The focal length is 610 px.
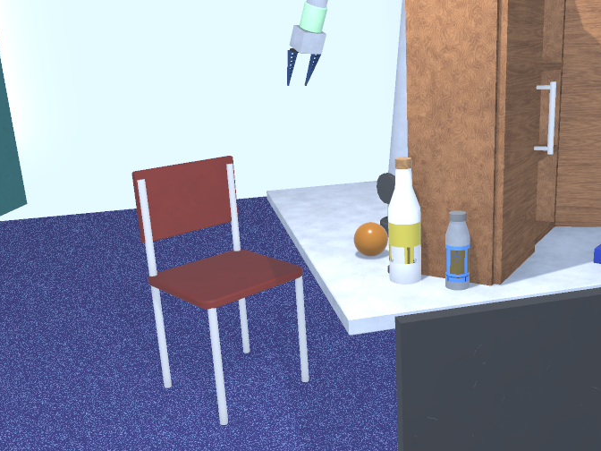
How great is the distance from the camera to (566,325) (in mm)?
710

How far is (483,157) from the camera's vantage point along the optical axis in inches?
40.59

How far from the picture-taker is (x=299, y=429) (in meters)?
2.053

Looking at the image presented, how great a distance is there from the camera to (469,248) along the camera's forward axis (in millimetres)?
1060

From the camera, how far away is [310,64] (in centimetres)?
173.6

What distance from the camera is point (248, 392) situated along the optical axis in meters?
2.312

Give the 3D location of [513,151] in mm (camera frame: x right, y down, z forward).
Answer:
(379, -131, 1057)

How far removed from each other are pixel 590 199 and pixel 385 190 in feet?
1.577

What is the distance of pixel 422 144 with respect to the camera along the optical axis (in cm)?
109.4

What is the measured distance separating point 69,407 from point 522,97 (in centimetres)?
198.3

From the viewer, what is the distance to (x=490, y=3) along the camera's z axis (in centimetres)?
96.2

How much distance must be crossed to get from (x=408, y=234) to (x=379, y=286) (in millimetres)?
111

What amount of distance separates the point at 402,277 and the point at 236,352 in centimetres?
166.2

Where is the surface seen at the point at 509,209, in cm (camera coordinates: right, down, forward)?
(37.6, -2.8, 107.1)

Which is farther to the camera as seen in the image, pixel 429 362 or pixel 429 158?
pixel 429 158

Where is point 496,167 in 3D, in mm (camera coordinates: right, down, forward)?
(339, -100, 1030)

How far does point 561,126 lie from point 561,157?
0.070 meters

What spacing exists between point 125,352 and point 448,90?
2128 millimetres

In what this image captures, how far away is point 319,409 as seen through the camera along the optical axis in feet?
7.084
